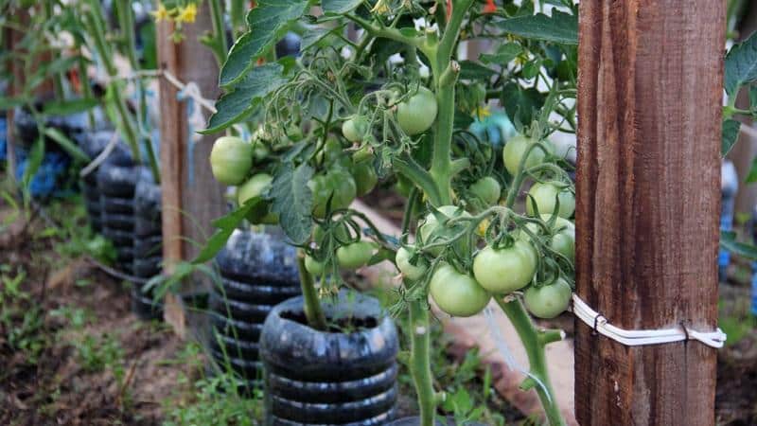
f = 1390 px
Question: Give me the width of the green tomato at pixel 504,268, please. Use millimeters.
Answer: Just about 51 mm.

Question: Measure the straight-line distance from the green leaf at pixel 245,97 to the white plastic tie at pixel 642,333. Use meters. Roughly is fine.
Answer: The distance is about 0.42 m.

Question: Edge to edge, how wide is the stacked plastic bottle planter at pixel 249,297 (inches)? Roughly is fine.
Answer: The stacked plastic bottle planter at pixel 249,297: about 5 in.

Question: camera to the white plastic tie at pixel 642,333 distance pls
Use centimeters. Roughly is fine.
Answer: Roughly 115 cm from the viewpoint.

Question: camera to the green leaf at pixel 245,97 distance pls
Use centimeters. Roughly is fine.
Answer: Approximately 129 cm.

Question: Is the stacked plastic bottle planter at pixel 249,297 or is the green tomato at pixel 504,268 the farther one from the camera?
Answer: The stacked plastic bottle planter sits farther back.

